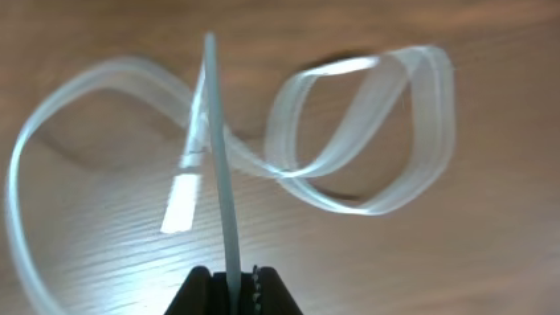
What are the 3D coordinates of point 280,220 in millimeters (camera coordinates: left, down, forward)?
(1, 38, 267)

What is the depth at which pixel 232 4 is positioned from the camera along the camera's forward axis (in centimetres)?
23.9

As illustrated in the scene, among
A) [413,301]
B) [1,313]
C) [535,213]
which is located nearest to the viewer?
[1,313]

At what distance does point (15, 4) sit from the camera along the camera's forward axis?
0.666 feet

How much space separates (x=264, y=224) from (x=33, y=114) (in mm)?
144

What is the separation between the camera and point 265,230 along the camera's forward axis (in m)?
0.265

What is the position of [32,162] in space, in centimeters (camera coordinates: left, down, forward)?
(13.2, 0.3, 21.6)

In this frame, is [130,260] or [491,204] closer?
[130,260]

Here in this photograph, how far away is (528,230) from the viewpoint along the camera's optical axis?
331 millimetres

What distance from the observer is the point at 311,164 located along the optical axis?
269mm

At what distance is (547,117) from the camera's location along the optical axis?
0.322 m

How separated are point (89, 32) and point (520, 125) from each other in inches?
11.37

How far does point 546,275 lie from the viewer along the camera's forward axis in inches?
13.48

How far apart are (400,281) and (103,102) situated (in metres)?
0.223

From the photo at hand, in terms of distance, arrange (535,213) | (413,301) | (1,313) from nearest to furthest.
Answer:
(1,313)
(413,301)
(535,213)

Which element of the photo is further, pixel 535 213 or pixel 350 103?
pixel 535 213

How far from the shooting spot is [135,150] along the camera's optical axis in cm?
23.3

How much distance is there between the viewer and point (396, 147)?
0.940 ft

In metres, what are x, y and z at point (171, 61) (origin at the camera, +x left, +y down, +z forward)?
(0.061, -0.053, 0.233)

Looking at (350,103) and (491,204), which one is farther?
(491,204)

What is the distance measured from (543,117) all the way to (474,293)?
0.134 metres

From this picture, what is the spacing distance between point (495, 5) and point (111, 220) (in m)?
0.280

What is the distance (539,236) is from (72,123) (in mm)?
329
